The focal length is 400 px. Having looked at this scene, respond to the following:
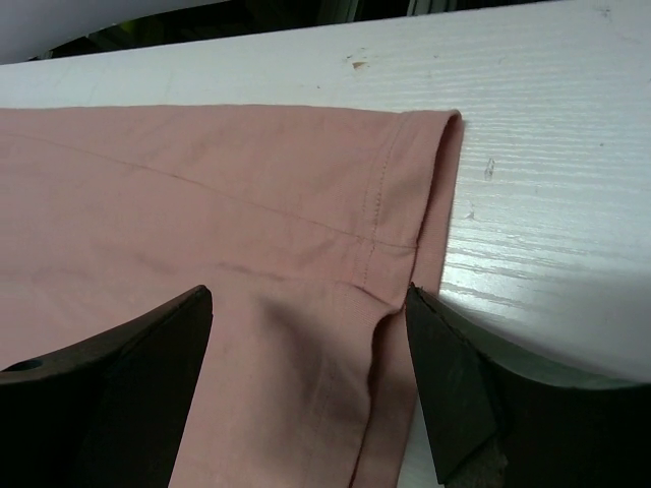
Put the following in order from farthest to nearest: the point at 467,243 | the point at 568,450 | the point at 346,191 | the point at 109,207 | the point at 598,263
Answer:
the point at 109,207 > the point at 346,191 > the point at 467,243 > the point at 598,263 > the point at 568,450

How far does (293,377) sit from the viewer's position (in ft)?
0.580

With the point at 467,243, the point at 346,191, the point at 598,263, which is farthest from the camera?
the point at 346,191

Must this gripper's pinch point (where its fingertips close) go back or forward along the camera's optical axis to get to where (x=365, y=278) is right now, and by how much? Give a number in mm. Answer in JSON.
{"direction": "forward", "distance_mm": 19}

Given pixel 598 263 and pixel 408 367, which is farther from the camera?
pixel 408 367

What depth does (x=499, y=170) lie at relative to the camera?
0.151 metres

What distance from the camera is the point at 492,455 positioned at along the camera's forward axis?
0.073m

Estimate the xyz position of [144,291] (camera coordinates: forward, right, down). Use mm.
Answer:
(229, -104, 24)

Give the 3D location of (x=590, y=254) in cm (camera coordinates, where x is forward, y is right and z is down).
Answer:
(13.3, 9.0, 0.2)

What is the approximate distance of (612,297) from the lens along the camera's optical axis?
0.423 feet

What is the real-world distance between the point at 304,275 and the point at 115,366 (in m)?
0.109

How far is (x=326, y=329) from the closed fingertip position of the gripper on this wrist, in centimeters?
3.1

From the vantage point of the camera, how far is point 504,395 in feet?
0.224

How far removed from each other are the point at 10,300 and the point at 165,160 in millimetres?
178

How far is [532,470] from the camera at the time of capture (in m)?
0.064

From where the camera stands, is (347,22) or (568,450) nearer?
(568,450)

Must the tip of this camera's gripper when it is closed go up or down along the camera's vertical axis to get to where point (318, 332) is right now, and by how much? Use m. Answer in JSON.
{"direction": "down", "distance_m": 0.020}

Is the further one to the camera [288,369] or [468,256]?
[288,369]

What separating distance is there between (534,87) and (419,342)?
0.346ft

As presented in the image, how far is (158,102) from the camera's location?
252 millimetres

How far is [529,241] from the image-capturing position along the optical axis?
14.3 cm

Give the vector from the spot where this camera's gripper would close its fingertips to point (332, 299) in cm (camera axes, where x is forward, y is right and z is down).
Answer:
(2.5, 0.9, 0.5)

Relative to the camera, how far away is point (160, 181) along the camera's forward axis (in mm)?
237

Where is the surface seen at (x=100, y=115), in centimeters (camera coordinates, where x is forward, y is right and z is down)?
(27.7, -15.8, -9.5)

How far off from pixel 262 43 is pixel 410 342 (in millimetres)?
177

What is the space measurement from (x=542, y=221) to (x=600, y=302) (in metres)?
0.033

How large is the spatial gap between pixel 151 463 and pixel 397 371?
9.4 centimetres
